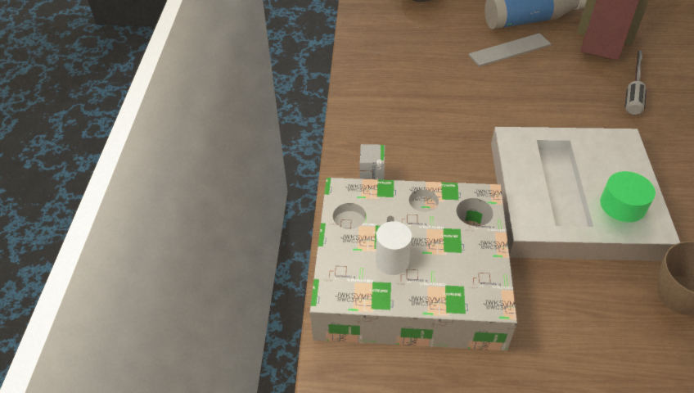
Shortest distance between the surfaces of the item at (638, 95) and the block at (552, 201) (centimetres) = 6.0 centimeters
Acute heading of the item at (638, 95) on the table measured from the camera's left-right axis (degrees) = 70°
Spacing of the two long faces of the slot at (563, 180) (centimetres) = 4.1 centimeters
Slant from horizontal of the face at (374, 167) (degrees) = 89°
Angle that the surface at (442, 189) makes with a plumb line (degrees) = 90°
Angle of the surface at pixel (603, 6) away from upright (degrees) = 27°
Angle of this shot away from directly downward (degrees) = 41°
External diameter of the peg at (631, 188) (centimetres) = 5.1 centimeters
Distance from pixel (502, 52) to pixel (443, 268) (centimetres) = 44.9 centimeters
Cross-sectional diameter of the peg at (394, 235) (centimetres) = 3.4 centimeters
